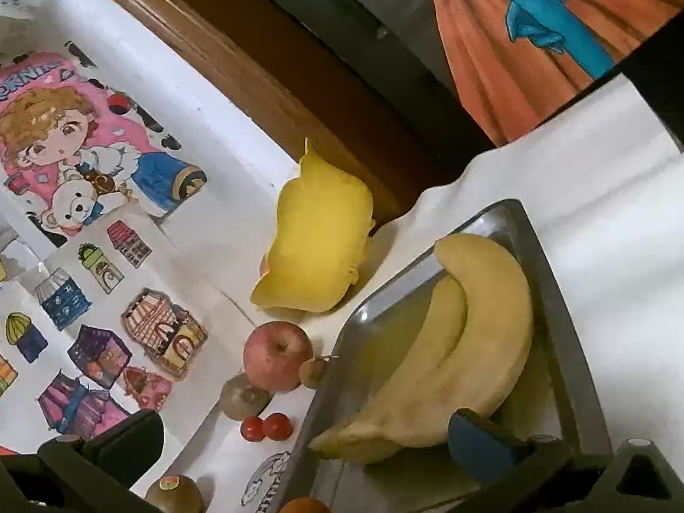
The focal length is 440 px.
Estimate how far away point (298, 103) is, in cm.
59.6
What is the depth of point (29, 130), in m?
0.480
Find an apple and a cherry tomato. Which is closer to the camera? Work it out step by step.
Apple: at (279, 346), depth ≈ 43.0 cm
Cherry tomato: at (279, 428), depth ≈ 36.6 cm
Depths: 36.6 < 43.0
Closer to the camera: cherry tomato
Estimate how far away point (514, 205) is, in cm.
31.1
